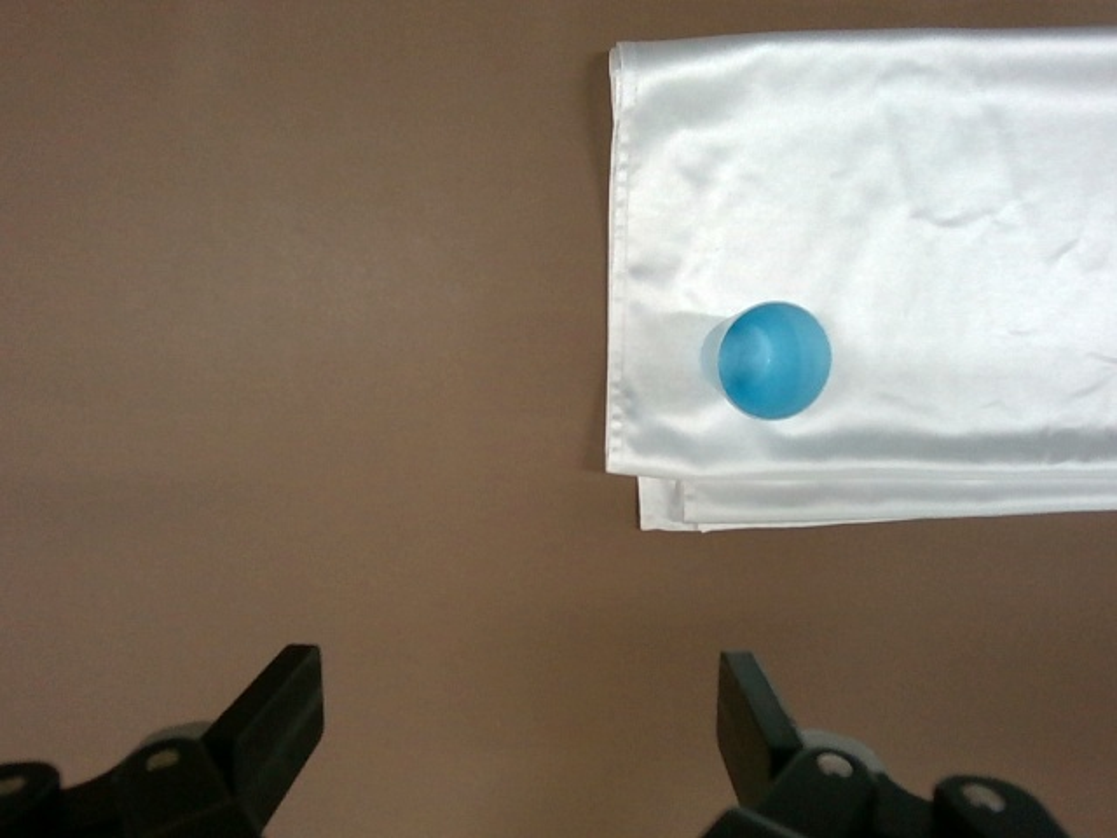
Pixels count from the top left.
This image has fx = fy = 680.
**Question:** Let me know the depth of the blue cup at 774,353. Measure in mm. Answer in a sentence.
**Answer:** Along the camera's viewing axis, the blue cup at 774,353 is 436mm out.

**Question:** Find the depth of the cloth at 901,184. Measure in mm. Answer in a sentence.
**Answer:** The camera is separated from the cloth at 901,184 by 495mm.

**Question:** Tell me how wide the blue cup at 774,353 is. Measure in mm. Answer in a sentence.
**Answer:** In reality, the blue cup at 774,353 is 70mm wide.

